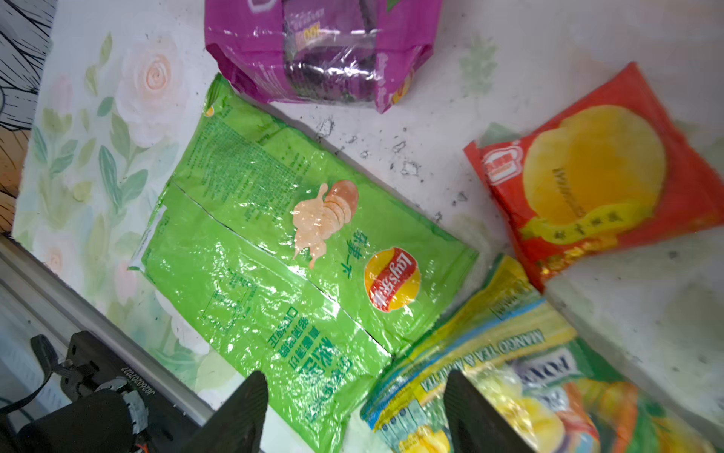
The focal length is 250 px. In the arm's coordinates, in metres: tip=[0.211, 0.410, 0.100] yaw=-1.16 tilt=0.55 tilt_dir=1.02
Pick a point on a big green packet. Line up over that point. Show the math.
Big green packet: pixel (274, 255)
Going straight down, the gripper lands at: (391, 316)
Offset right in the image: about -0.085 m
Offset up in the image: about 0.037 m
Image right, in the arm's axes = (cos(yaw), sin(yaw)) = (cos(-1.16), sin(-1.16)) = (0.399, -0.917)
Image up, in the arm's axes = (-sin(yaw), cos(yaw)) = (0.917, 0.399)
Move = offset right * image right + offset up * image up = -0.085 * (0.399, -0.917) + 0.037 * (0.917, 0.399) = (0.000, 0.093) m
Goal = tip + move = (0.211, 0.410) + (0.000, 0.093) = (0.211, 0.503) m
Length of the move = sqrt(0.000^2 + 0.093^2) = 0.093 m
Already lined up (within 0.02 m)? 0.093 >= 0.02, so no
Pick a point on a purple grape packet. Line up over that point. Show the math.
Purple grape packet: pixel (325, 55)
Going straight down, the gripper lands at: (391, 316)
Offset right in the image: about -0.027 m
Offset up in the image: about 0.139 m
Image right, in the arm's axes = (cos(yaw), sin(yaw)) = (cos(-1.16), sin(-1.16)) = (0.399, -0.917)
Image up, in the arm's axes = (-sin(yaw), cos(yaw)) = (0.917, 0.399)
Move = offset right * image right + offset up * image up = -0.027 * (0.399, -0.917) + 0.139 * (0.917, 0.399) = (0.117, 0.080) m
Goal = tip + move = (0.211, 0.410) + (0.117, 0.080) = (0.328, 0.490) m
Length of the move = sqrt(0.117^2 + 0.080^2) = 0.142 m
Already lined up (within 0.02 m)? 0.142 >= 0.02, so no
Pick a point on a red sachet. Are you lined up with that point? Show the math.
Red sachet: pixel (600, 176)
Going straight down, the gripper lands at: (391, 316)
Offset right in the image: about 0.104 m
Offset up in the image: about 0.078 m
Image right, in the arm's axes = (cos(yaw), sin(yaw)) = (cos(-1.16), sin(-1.16)) = (0.399, -0.917)
Image up, in the arm's axes = (-sin(yaw), cos(yaw)) = (0.917, 0.399)
Move = offset right * image right + offset up * image up = 0.104 * (0.399, -0.917) + 0.078 * (0.917, 0.399) = (0.113, -0.064) m
Goal = tip + move = (0.211, 0.410) + (0.113, -0.064) = (0.324, 0.346) m
Length of the move = sqrt(0.113^2 + (-0.064)^2) = 0.130 m
Lined up (within 0.02 m)? 0.130 >= 0.02, so no
